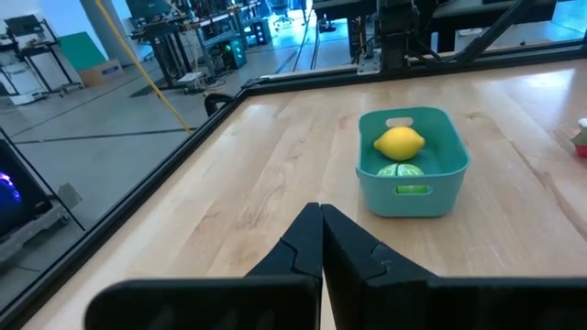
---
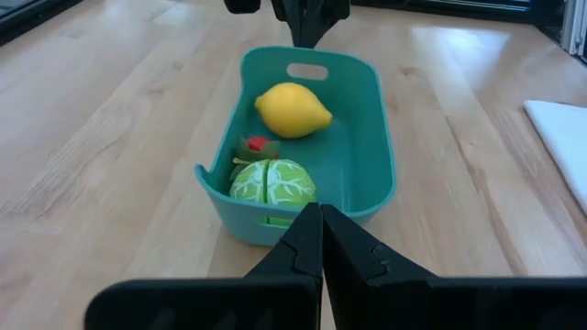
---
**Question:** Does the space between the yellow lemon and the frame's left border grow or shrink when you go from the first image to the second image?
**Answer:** shrink

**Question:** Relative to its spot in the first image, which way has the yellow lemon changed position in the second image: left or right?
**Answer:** left

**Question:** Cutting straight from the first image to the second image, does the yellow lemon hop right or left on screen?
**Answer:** left

